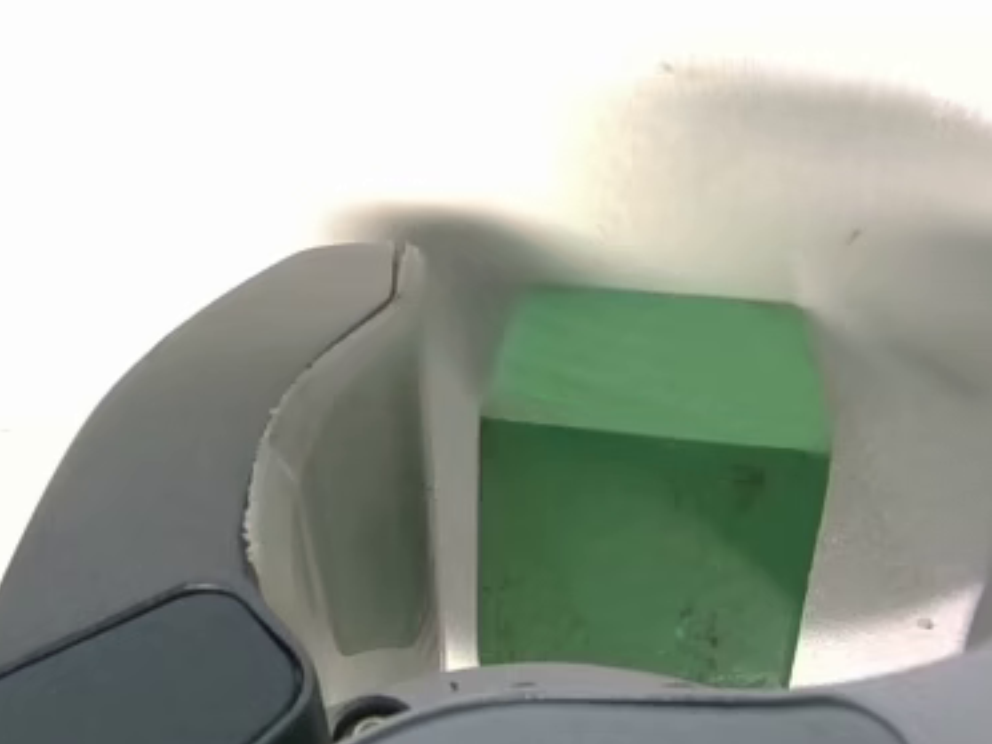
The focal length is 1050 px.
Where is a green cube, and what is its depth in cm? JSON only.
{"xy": [652, 444], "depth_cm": 11.0}
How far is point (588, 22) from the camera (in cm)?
13.5
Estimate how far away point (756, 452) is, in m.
0.108
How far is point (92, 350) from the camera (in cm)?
17.8
